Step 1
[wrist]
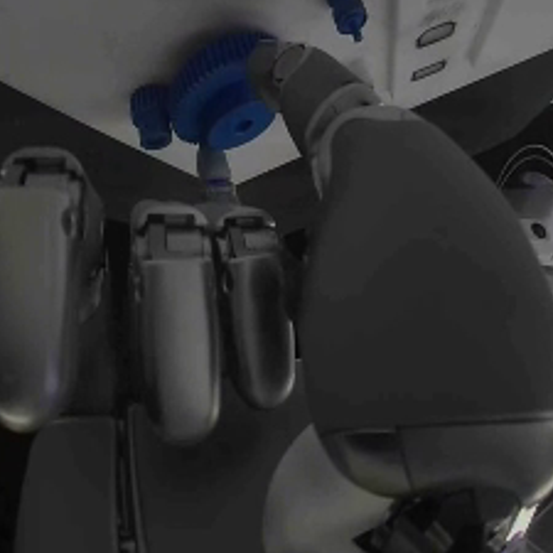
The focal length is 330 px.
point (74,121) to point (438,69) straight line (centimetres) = 22.1
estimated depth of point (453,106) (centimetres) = 28.2
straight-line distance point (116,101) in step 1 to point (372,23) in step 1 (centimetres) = 13.1
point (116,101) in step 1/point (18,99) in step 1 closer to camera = point (18,99) in step 1
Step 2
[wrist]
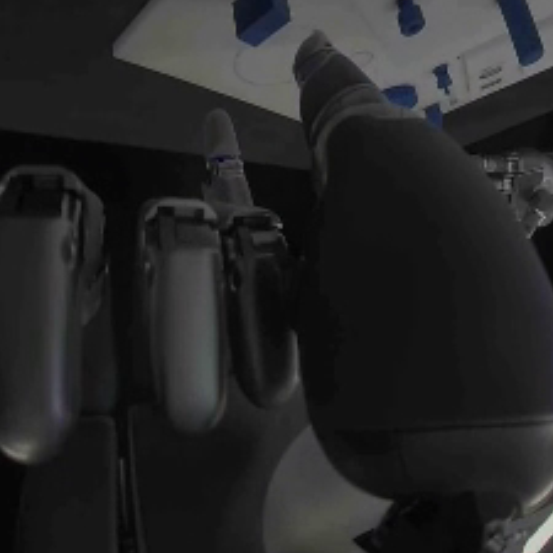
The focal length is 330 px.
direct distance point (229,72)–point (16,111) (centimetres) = 15.5
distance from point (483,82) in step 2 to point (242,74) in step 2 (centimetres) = 26.1
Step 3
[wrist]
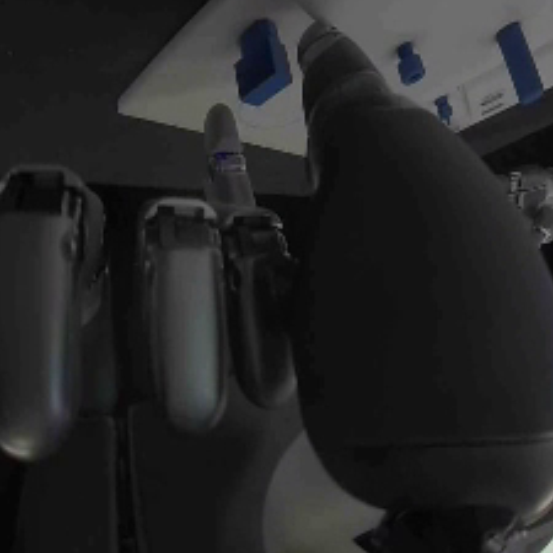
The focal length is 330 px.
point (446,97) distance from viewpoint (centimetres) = 25.3
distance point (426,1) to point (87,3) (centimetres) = 14.2
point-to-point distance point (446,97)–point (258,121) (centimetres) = 17.5
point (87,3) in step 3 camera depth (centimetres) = 9.7
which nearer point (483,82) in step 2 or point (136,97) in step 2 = point (136,97) in step 2
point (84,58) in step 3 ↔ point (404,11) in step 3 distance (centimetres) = 14.8
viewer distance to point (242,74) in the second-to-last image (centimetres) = 20.1
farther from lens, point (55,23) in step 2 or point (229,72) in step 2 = point (229,72) in step 2
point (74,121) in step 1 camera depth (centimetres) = 14.2
